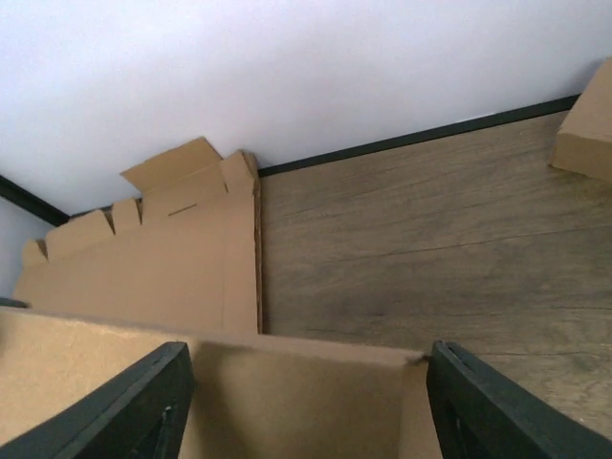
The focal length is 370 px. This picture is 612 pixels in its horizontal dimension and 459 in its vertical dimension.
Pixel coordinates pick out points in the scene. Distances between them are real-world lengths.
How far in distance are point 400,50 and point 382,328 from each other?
32.9cm

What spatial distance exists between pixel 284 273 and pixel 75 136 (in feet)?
1.42

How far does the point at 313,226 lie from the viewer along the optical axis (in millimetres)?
524

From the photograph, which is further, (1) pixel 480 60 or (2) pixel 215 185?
(2) pixel 215 185

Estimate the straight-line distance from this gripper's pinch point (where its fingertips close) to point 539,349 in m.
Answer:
0.34

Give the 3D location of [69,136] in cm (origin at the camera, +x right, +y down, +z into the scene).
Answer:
(-39.4, -15.6, 62.0)

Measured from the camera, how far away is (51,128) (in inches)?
23.90

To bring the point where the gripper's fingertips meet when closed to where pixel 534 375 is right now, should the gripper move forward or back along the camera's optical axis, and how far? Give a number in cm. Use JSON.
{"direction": "forward", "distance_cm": 24.0}

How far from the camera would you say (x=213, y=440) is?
97 mm

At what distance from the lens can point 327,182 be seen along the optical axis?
556 millimetres

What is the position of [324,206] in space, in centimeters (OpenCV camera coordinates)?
(2.9, -3.3, 53.5)

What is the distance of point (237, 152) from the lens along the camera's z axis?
2.012 feet

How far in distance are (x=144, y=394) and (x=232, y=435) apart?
3.8 centimetres

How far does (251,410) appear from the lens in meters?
0.09

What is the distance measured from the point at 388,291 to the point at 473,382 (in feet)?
1.22

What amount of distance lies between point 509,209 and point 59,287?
732mm

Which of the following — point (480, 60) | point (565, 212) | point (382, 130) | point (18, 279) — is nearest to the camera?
point (565, 212)

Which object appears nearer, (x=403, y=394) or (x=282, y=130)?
(x=403, y=394)

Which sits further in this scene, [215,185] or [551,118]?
[215,185]

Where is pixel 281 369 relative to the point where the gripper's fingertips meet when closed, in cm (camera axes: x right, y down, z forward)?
(-0.7, 0.0, -0.4)

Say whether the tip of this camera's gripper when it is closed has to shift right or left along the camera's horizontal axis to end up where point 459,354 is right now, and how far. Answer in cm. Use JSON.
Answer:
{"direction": "right", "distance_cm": 3.2}

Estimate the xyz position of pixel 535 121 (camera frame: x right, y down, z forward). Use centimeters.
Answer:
(29.1, -13.6, 46.6)

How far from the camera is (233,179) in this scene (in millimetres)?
611

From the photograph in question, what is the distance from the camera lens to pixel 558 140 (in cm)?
38.8

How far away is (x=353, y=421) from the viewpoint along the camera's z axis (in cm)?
8.2

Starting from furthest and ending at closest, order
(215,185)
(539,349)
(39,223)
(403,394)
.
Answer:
(39,223) > (215,185) > (539,349) > (403,394)
